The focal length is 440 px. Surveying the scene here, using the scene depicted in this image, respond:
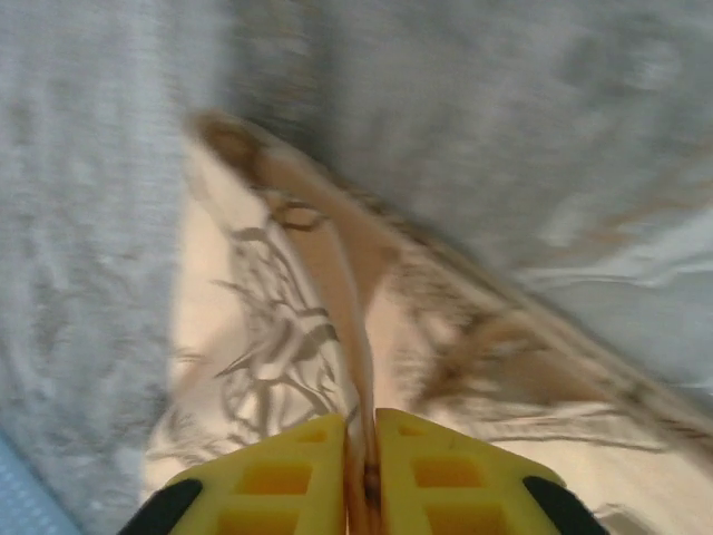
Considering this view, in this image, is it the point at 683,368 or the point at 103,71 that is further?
the point at 103,71

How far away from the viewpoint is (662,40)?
0.09m

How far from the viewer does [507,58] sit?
101 millimetres

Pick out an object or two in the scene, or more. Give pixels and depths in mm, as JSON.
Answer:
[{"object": "shirt", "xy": [269, 323], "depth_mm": 177}]

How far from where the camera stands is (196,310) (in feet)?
0.64

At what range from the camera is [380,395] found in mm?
159

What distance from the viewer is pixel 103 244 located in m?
0.24

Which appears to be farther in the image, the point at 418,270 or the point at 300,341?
the point at 300,341

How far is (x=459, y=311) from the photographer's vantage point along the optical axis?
131 mm

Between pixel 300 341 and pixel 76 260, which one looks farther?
pixel 76 260

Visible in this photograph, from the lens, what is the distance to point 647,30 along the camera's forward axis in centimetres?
8.6

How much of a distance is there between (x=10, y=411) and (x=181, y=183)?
496 mm

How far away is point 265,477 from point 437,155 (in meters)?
0.09

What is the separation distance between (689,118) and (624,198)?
0.76 inches

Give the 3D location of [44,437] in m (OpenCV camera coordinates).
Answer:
(-0.335, 0.181, 0.460)

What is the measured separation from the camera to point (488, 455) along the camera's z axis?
0.230 feet

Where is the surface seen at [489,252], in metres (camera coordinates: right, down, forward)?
(0.037, -0.004, 0.121)

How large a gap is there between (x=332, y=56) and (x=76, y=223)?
19.6 centimetres
